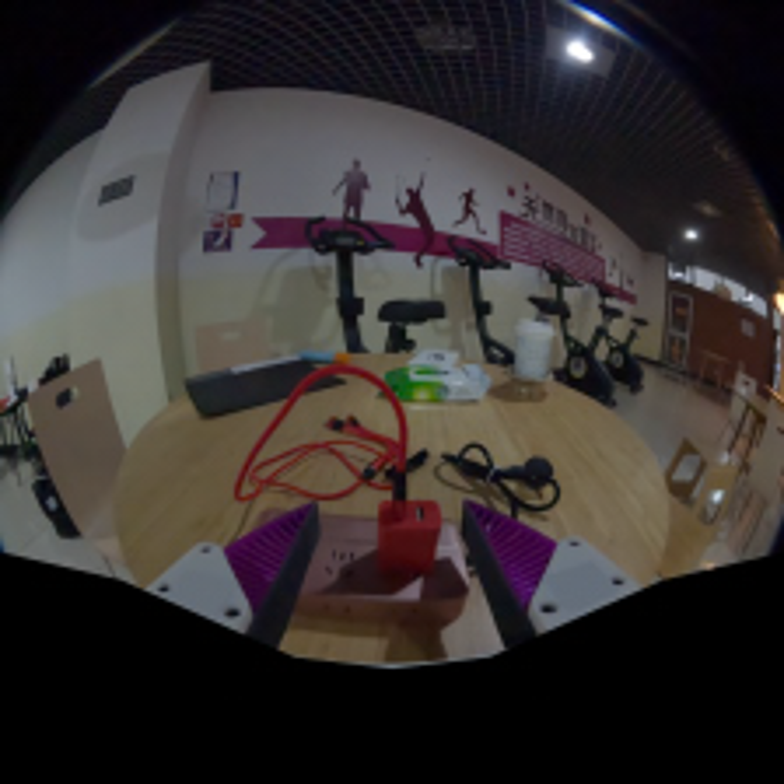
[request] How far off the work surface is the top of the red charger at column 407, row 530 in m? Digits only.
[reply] 0.081
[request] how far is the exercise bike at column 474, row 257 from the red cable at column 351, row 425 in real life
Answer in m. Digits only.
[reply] 2.102
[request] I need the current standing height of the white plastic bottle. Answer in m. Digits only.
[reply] 0.151
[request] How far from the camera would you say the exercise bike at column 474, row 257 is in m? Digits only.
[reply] 2.123
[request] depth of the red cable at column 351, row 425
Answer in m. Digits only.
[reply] 0.449
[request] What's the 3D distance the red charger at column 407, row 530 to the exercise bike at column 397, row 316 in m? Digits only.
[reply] 1.108
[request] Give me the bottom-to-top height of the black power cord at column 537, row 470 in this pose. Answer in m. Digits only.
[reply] 0.036
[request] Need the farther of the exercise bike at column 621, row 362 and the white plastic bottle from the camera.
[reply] exercise bike
